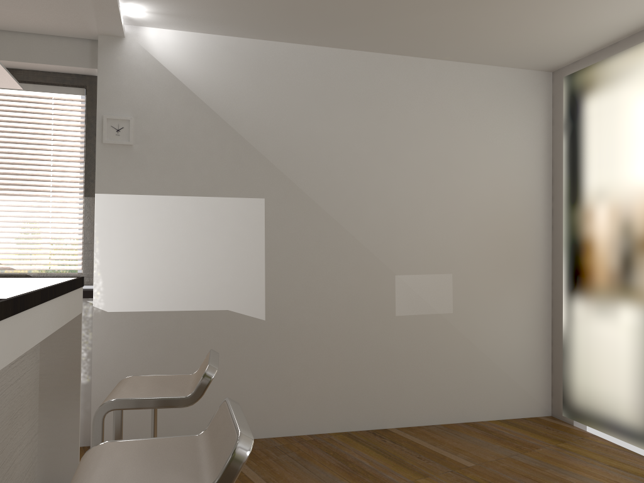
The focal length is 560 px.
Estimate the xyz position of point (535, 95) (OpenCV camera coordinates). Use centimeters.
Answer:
(170, -116, 445)

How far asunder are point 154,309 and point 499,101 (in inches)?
118

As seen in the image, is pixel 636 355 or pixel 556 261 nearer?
pixel 636 355

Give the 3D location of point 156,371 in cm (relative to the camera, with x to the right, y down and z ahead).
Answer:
(-108, 85, 365)

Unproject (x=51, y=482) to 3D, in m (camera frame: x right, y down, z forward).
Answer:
(-1.45, 1.29, 2.99)

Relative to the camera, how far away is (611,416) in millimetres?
3811

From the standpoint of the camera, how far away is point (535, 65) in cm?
434

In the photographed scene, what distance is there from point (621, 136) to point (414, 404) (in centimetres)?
236

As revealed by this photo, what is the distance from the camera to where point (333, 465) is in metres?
3.36

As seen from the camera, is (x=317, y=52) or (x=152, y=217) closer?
(x=152, y=217)

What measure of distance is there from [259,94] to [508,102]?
6.46 ft

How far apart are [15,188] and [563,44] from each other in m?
3.88

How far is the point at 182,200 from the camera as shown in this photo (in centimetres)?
371

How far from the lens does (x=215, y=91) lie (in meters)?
3.78

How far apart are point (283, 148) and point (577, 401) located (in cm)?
285

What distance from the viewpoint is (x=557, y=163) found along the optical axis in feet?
14.5

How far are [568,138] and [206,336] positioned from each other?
3062 mm

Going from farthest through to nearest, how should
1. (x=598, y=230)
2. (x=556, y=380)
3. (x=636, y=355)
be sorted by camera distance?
(x=556, y=380), (x=598, y=230), (x=636, y=355)

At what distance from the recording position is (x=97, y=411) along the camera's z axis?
2.01 metres

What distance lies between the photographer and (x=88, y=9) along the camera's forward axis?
10.5 ft

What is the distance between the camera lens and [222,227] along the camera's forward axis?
378 cm

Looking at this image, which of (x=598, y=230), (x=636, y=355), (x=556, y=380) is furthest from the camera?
(x=556, y=380)
